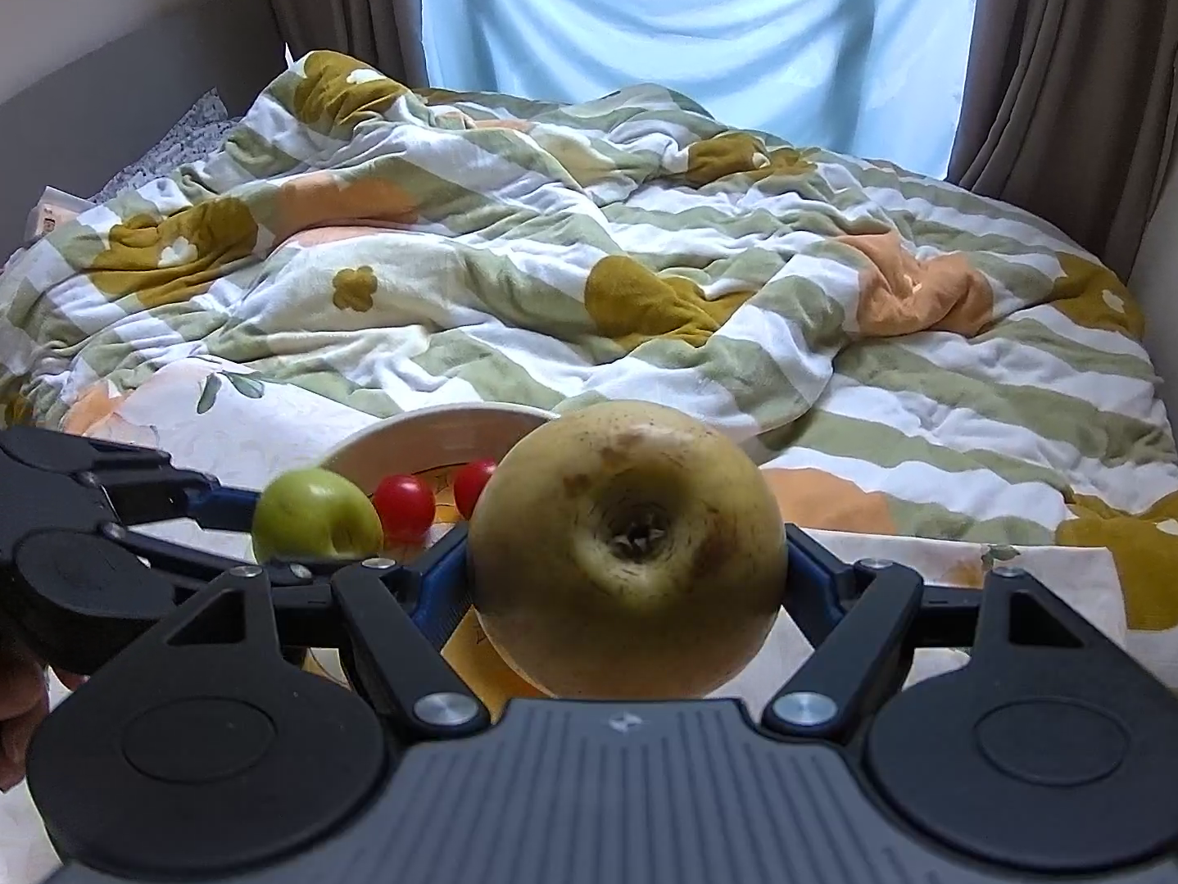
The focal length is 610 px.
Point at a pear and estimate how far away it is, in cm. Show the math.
Pixel: (630, 547)
Edges: (468, 550), (786, 550)
Size in the image = 786 - 468 = 318 px
Physical size ≈ 6.0 cm
Depth = focal length · physical size / size in the image = 610 · 6.0 / 318 = 11.5 cm
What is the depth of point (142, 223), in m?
0.76
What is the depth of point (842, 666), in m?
0.07
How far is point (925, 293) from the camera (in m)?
0.67
